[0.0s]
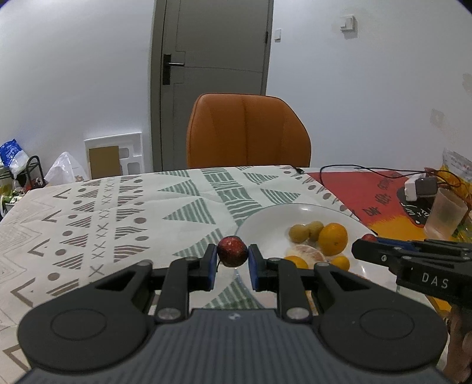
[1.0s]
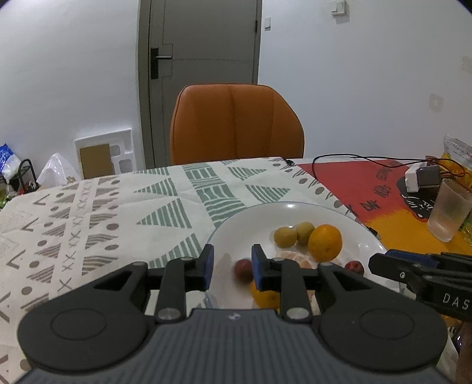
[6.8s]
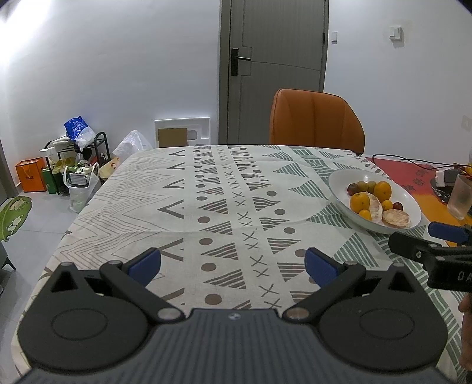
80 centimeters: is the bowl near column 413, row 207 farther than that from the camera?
no
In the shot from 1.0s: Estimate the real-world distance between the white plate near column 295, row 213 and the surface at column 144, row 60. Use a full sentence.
The segment joining the white plate near column 295, row 213 and the surface at column 144, row 60 has a length of 151.7 centimeters.
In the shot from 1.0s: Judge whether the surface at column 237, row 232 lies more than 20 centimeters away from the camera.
yes
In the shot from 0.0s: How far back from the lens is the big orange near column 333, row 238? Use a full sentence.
The estimated depth of the big orange near column 333, row 238 from the camera is 25.8 centimeters.
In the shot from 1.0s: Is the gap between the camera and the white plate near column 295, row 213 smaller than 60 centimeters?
yes
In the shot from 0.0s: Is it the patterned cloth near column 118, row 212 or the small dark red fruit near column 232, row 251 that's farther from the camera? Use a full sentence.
Comparing the patterned cloth near column 118, row 212 with the small dark red fruit near column 232, row 251, the object at greater depth is the patterned cloth.
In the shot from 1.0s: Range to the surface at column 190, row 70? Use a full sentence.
The distance between the lens and the surface at column 190, row 70 is 136.7 centimeters.
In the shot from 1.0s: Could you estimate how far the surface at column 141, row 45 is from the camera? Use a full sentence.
The surface at column 141, row 45 lies at roughly 114.3 centimeters from the camera.
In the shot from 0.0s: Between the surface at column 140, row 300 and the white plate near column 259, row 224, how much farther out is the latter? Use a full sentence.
Behind the surface at column 140, row 300, at a greater camera distance, sits the white plate near column 259, row 224, by 21.4 centimeters.
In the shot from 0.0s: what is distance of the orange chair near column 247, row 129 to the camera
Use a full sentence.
The camera's distance to the orange chair near column 247, row 129 comes out to 77.9 centimeters.
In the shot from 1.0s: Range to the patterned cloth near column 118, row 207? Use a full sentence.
The z-distance from the camera to the patterned cloth near column 118, row 207 is 31.7 centimeters.
